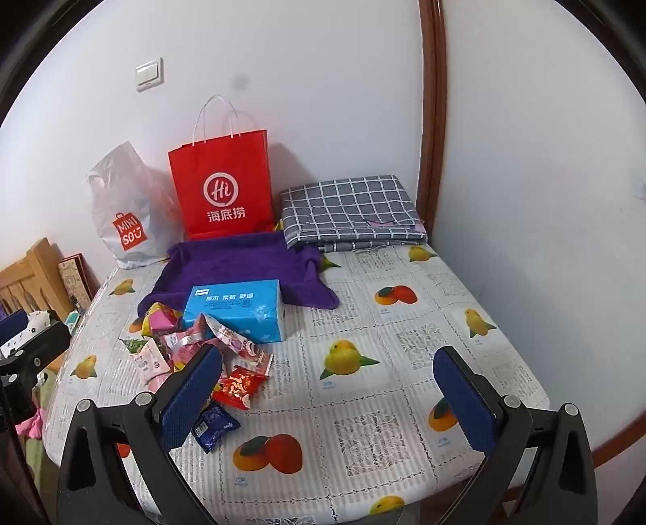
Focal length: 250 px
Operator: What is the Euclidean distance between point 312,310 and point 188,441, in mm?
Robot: About 291 mm.
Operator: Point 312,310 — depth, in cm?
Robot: About 42.5 cm.
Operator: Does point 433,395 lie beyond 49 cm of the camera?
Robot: No.
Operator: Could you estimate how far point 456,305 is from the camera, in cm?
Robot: About 41.3 cm.
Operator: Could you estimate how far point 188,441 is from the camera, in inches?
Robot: About 8.9 in.
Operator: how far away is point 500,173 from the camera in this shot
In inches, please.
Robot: About 17.1 in.
